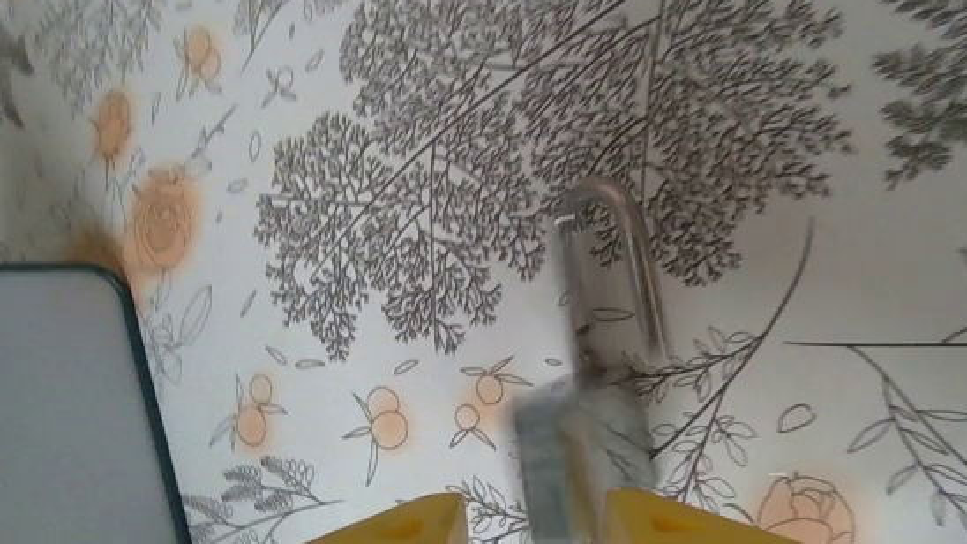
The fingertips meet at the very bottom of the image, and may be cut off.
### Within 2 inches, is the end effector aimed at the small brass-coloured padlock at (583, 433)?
yep

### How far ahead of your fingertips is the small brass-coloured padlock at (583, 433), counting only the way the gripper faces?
1.7 inches

